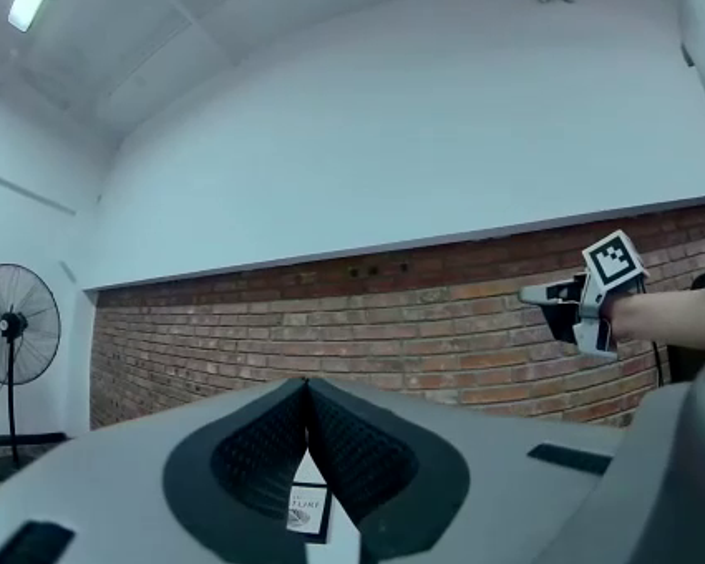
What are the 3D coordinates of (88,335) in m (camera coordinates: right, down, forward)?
(-2.138, 0.527, 1.373)

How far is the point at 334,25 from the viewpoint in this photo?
3.832ft

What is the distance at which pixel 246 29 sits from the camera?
1130mm

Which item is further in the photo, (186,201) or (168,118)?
(168,118)

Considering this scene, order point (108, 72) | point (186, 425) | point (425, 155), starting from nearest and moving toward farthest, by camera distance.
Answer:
point (186, 425) → point (425, 155) → point (108, 72)

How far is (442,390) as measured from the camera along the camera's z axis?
0.819 m

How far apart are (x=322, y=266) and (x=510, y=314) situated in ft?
2.331

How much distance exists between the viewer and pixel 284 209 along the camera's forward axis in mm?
954

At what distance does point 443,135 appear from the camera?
85.1 centimetres

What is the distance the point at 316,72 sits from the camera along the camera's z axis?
109.2cm

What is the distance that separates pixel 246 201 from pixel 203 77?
4.898ft

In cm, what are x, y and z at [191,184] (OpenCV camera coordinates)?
(-89.6, -54.7, 115.6)

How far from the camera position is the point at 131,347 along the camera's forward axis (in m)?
1.234

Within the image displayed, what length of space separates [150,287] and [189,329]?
0.514 m

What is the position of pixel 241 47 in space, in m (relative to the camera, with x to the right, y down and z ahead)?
(-0.735, -1.726, 1.250)

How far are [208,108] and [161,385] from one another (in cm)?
184.0

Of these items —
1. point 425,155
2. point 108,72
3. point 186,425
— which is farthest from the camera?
point 108,72

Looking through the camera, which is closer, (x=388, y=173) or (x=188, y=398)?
(x=388, y=173)

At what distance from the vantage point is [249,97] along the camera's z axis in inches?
47.10

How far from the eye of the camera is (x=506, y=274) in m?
0.844

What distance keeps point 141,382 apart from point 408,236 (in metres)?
1.673

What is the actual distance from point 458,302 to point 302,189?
723mm
